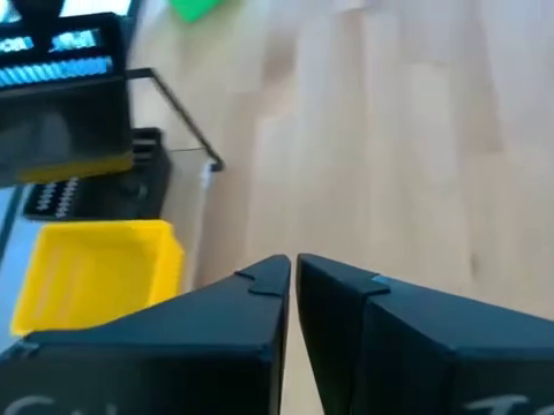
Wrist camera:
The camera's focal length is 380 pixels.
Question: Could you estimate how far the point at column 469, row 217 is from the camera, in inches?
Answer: It's about 15.4 inches away.

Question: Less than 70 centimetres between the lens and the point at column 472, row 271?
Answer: yes

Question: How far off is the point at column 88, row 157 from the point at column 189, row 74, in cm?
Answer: Just about 34.1 centimetres.

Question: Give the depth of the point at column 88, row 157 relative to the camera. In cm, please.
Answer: Depth: 27.0 centimetres.

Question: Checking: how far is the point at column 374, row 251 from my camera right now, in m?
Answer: About 0.401 metres.

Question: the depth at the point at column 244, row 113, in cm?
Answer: Its depth is about 51.3 centimetres.

